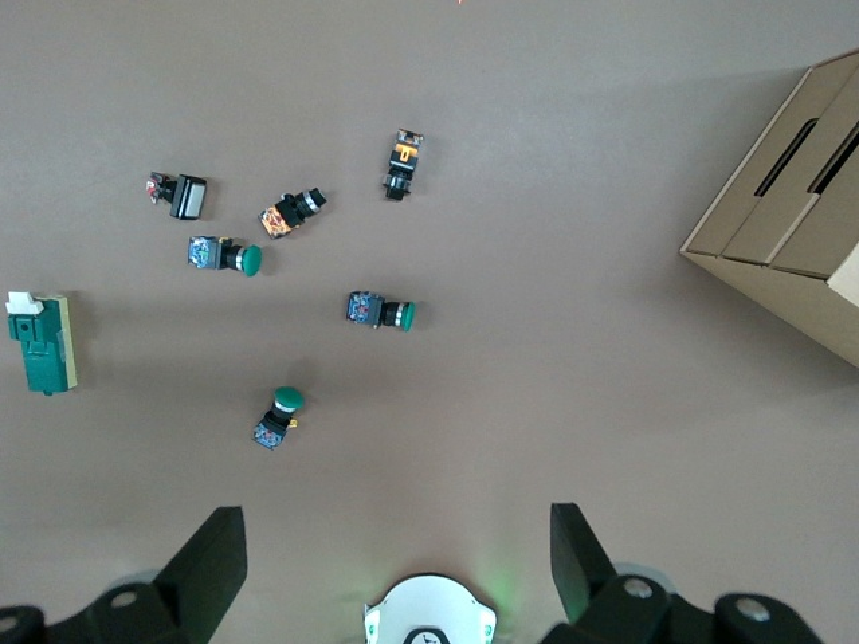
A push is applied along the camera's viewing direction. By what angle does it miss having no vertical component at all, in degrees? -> 77 degrees.
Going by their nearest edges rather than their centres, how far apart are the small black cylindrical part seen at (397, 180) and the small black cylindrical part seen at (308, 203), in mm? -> 73 mm.
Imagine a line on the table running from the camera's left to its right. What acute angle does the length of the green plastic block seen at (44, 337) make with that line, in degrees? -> 89 degrees.
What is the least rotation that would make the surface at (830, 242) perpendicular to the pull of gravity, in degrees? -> 89 degrees.
